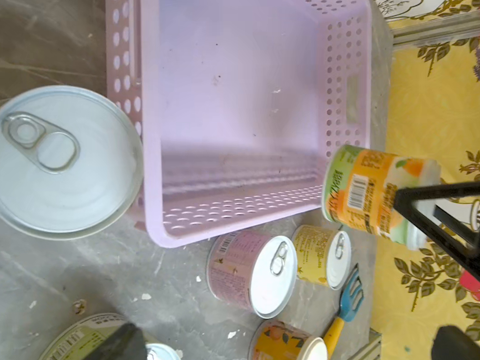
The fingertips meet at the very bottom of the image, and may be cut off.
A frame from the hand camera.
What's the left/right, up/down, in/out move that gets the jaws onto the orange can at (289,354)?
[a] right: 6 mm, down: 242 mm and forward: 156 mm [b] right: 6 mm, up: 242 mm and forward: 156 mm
a
